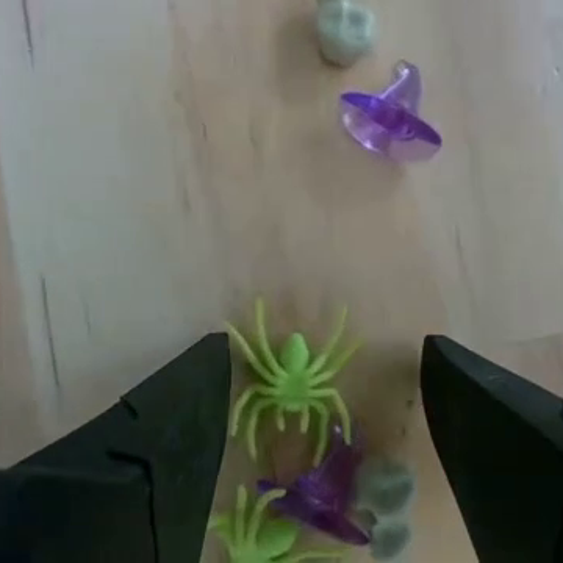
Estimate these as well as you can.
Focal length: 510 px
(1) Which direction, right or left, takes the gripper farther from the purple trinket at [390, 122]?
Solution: left
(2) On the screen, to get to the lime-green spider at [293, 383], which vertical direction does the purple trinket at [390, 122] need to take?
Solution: down
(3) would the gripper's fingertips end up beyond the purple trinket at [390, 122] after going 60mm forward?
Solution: yes
